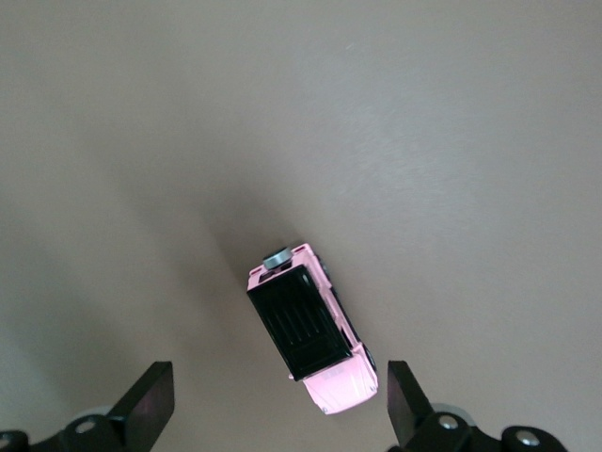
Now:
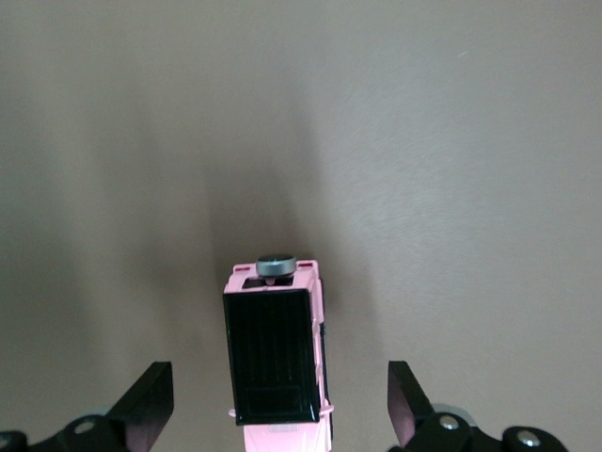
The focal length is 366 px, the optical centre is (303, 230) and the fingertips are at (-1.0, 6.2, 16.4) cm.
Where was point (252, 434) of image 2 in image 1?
[312, 385]
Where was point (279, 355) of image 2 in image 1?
[303, 318]
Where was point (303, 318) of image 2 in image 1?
[310, 287]
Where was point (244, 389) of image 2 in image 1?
[289, 352]
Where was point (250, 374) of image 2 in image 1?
[289, 340]
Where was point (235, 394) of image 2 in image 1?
[285, 358]
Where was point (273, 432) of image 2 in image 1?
[327, 379]
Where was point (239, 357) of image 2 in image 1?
[276, 331]
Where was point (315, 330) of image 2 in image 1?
[324, 292]
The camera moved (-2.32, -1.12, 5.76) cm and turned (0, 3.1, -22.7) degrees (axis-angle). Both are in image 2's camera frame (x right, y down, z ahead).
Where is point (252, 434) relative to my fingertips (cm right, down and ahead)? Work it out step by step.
Match in image 1: (312, 385)
Lens distortion: small
Corrected for the turn = (312, 385) rotated by (0, -3.1, 22.7) degrees = (232, 373)
Disparity in y = 373 - 434 = -61 px
Pixels from centre = 373 - 230 = 143 px
Depth = (focal length * move down - pixels from centre * move ahead) / disparity = (366 * (-1.12) - 143 * 5.76) / (-61) = (-409.92 - 823.68) / (-61) = -1233.6 / (-61) = 20.2 cm
Right of the camera ~ -2.9 cm
Down from the camera ~ 11.4 cm
From the fingertips = (right, down, depth) - fingertips = (-2.9, 11.4, 20.2) - (-1.0, 6.2, 16.4) = (-1.9, 5.2, 3.8) cm
If I closed now, would that point be between the fingertips? no
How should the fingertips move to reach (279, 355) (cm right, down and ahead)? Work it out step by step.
Match in image 1: (303, 318)
Lens distortion: small
Corrected for the turn = (303, 318) rotated by (0, -3.1, 22.7) degrees = (250, 308)
Disparity in y = 308 - 355 = -47 px
Pixels from centre = 308 - 230 = 78 px
Depth = (focal length * move down - pixels from centre * move ahead) / disparity = (366 * (-1.12) - 78 * 5.76) / (-47) = (-409.92 - 449.28) / (-47) = -859.2 / (-47) = 18.3 cm
Right of the camera = (x - centre x) * depth / focal length = (279 - 303) * 18.3 / 366 = -1.2 cm
Down from the camera = (y - centre y) * depth / focal length = (355 - 230) * 18.3 / 366 = 6.2 cm
From the fingertips = (right, down, depth) - fingertips = (-1.2, 6.2, 18.3) - (-1.0, 6.2, 16.4) = (-0.2, 0.0, 1.9) cm
If I closed now, would that point be between the fingertips? no
